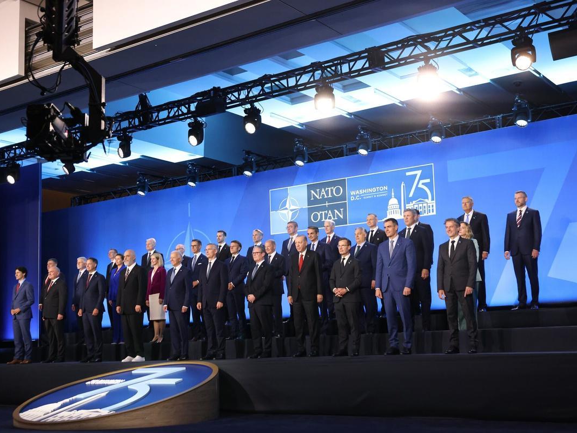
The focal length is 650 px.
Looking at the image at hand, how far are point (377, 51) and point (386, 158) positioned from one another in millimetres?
3344

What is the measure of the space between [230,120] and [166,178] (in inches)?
76.8

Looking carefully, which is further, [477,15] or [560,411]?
[477,15]

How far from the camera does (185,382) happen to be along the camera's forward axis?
20.7 feet

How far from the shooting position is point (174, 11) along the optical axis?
572 centimetres

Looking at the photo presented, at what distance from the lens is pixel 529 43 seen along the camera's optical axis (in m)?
6.53

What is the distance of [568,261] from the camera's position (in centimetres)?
886

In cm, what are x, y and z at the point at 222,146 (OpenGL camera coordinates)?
(-124, 131, -1220)

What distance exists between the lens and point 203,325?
900 cm

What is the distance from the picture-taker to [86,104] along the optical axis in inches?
309

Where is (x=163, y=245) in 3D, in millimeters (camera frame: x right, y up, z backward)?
(-2438, -565, -12669)

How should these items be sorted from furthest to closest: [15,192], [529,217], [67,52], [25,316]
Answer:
[15,192], [25,316], [529,217], [67,52]

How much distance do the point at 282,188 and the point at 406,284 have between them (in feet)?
17.3

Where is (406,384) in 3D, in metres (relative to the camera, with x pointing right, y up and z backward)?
(1.08, -1.54, -5.97)

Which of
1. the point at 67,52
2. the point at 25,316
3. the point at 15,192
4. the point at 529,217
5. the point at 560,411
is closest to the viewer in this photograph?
the point at 67,52

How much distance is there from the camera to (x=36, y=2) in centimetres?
672

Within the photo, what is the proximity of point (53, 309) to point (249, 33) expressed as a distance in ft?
17.0

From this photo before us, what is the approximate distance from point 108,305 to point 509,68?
688 centimetres

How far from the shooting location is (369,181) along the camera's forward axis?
10.6 m

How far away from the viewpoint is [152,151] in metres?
12.0

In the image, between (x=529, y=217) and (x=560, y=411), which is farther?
(x=529, y=217)

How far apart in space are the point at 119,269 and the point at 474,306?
16.8ft

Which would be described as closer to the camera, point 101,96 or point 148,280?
point 101,96
